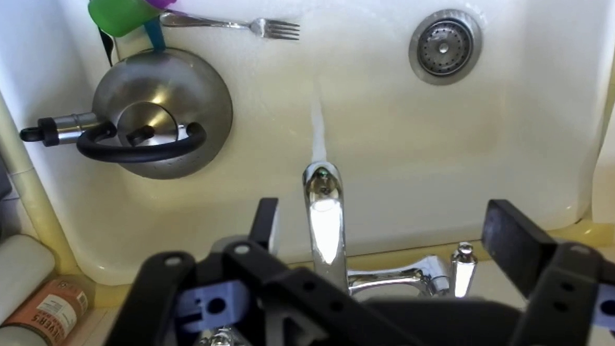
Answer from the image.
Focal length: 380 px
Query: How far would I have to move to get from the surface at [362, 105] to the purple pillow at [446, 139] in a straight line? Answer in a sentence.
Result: This photo doesn't show any purple pillow.
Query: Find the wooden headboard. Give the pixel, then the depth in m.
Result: I can't spot any wooden headboard.
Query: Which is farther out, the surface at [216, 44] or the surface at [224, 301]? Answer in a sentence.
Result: The surface at [216, 44] lies farther out.
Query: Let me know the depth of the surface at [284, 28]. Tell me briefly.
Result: 0.573 m.
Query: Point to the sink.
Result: [389, 129]
